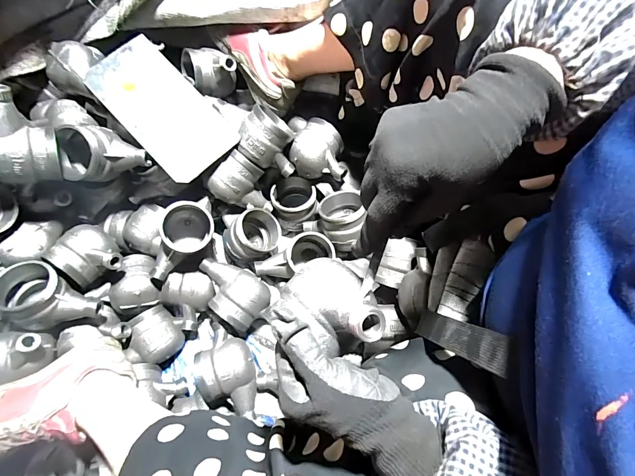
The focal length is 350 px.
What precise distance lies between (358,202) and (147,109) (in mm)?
363

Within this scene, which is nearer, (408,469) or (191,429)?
(408,469)

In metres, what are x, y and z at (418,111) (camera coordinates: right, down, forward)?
(0.070, -0.088, 0.240)

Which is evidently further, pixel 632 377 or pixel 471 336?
pixel 471 336

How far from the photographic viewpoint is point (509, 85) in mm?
217

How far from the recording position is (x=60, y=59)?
537 millimetres

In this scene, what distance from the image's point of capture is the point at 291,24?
1.852 ft

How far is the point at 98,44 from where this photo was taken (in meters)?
0.623

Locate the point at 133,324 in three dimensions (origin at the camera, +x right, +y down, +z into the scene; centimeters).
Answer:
(-29.2, 13.7, 55.1)

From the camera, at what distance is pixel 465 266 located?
0.404 metres

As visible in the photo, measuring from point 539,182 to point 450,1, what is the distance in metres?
0.192

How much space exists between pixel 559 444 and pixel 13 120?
2.110ft

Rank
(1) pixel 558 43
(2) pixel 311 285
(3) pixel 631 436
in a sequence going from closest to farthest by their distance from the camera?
(3) pixel 631 436
(1) pixel 558 43
(2) pixel 311 285

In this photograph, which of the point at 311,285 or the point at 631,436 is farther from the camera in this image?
the point at 311,285

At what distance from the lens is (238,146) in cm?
54.6

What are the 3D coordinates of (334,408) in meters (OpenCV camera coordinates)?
(0.012, 0.115, 0.235)

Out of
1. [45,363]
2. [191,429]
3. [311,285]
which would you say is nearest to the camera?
[311,285]

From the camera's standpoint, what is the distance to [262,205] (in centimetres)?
60.5

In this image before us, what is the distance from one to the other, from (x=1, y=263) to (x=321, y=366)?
0.544 m

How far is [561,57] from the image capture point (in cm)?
21.5

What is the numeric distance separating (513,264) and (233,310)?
15.64 inches

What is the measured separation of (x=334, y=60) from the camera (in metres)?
0.535

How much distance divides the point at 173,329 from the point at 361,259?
13.19 inches
